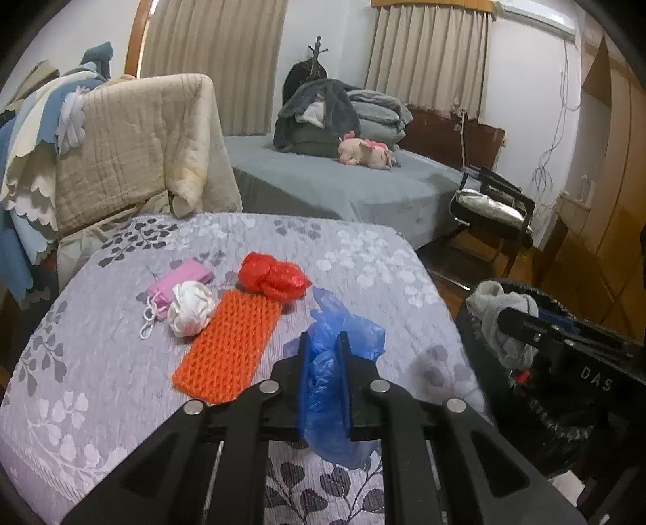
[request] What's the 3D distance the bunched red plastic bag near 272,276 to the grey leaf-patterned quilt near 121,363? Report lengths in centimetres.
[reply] Just about 19.3 centimetres.
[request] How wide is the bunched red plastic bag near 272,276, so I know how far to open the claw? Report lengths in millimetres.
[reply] I'd put it at 45 millimetres.
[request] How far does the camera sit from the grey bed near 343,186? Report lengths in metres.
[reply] Around 0.787 metres.
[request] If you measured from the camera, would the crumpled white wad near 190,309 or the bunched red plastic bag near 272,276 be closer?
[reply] The crumpled white wad is closer.
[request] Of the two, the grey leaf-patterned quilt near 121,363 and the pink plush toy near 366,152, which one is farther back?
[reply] The pink plush toy is the more distant one.
